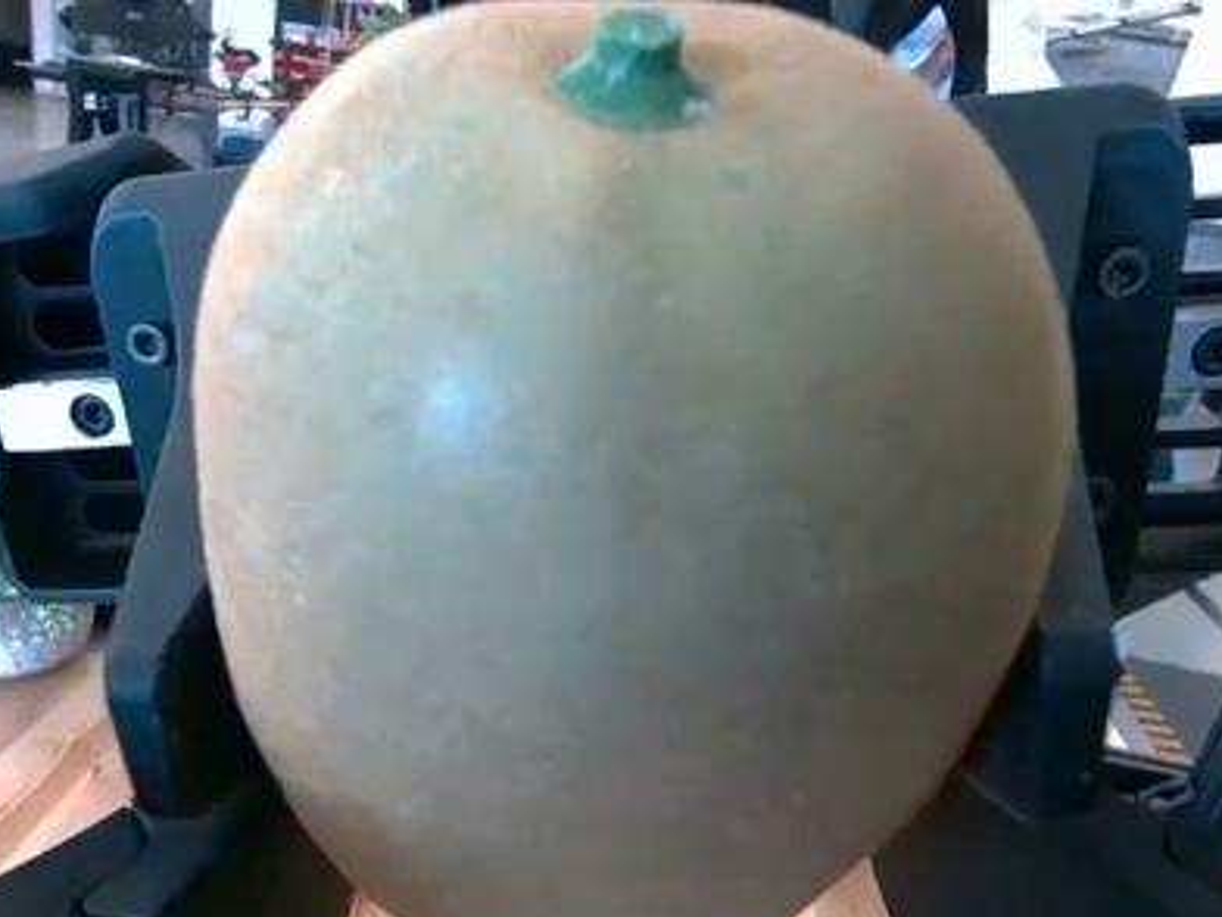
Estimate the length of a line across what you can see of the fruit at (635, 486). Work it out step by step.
Actual span ≈ 5.8 cm
Opposite edges: (202, 503), (1077, 470)
Span in pixels = √((1077 - 202)² + (503 - 470)²) = 876 px
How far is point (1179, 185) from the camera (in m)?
0.11
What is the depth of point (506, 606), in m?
0.06
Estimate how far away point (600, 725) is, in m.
0.06
